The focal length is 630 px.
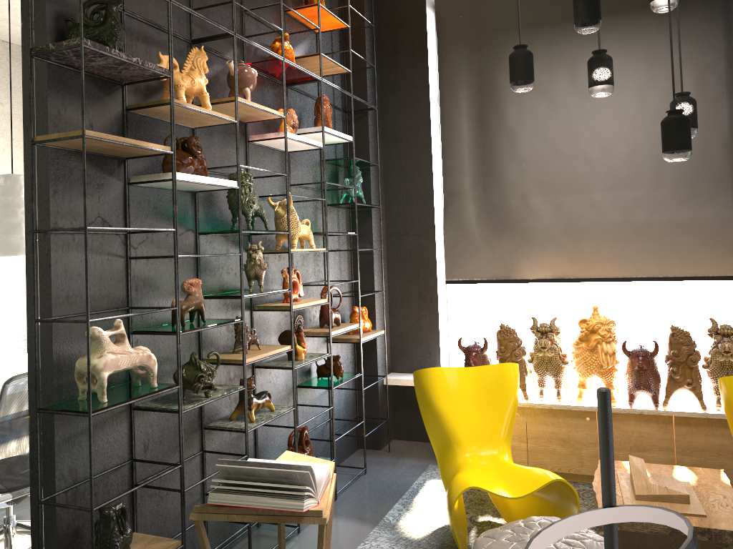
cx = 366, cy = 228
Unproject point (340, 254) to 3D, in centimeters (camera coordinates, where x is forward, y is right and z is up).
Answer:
(495, -20, -20)

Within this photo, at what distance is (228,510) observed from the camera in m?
2.51

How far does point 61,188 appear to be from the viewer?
2.52m

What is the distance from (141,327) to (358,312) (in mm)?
1936

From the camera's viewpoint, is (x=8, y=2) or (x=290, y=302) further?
(x=290, y=302)

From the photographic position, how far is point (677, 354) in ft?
12.9

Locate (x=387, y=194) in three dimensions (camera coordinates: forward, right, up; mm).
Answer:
(5380, 179, 294)

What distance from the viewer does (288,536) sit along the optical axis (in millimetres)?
3496

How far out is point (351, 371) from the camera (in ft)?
16.5

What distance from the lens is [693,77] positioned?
178 inches

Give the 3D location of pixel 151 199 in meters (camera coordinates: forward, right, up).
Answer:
(3.00, -1.02, 0.14)

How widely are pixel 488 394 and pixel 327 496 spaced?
1.39m

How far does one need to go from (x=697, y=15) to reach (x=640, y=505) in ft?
15.2

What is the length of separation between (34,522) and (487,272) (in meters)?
3.54

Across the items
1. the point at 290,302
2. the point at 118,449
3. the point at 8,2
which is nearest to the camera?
the point at 8,2

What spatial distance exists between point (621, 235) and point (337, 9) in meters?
2.83

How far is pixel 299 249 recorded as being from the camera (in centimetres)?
379

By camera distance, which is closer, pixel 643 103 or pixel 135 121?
pixel 135 121

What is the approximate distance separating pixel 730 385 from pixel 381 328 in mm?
2596

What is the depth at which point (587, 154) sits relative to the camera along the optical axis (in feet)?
15.7

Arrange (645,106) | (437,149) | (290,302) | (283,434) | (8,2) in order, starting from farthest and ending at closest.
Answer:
(437,149)
(645,106)
(283,434)
(290,302)
(8,2)

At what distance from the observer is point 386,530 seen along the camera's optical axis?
359 centimetres

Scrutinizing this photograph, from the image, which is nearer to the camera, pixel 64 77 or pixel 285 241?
pixel 64 77
